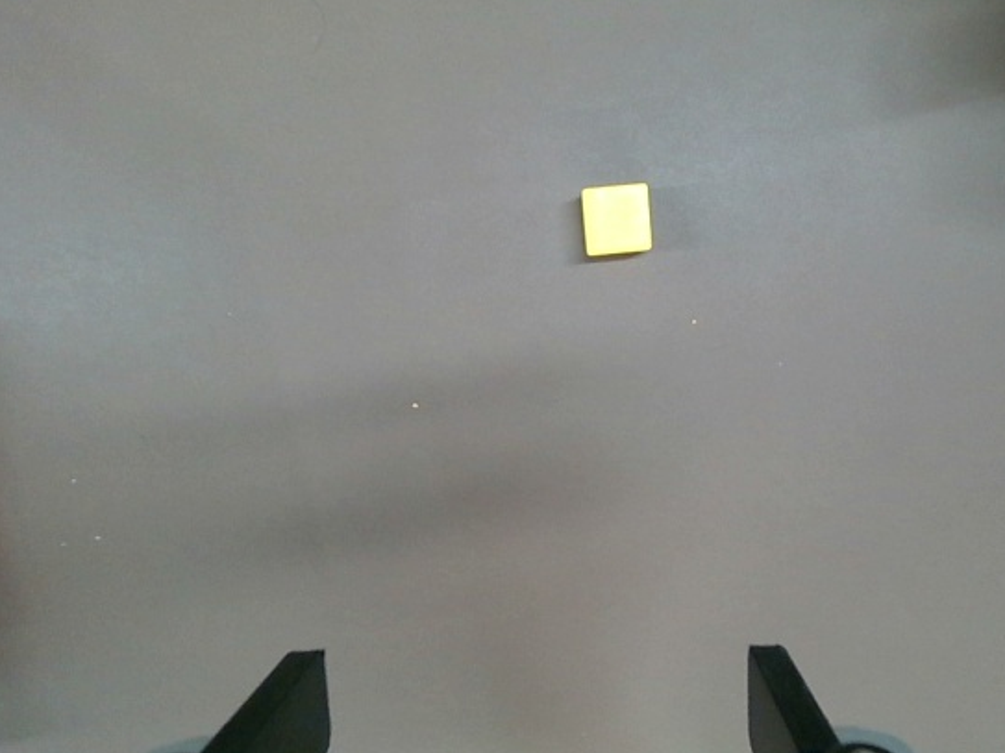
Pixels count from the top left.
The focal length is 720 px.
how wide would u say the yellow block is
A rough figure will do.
roughly 49 millimeters
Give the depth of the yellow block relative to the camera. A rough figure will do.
roughly 542 millimeters
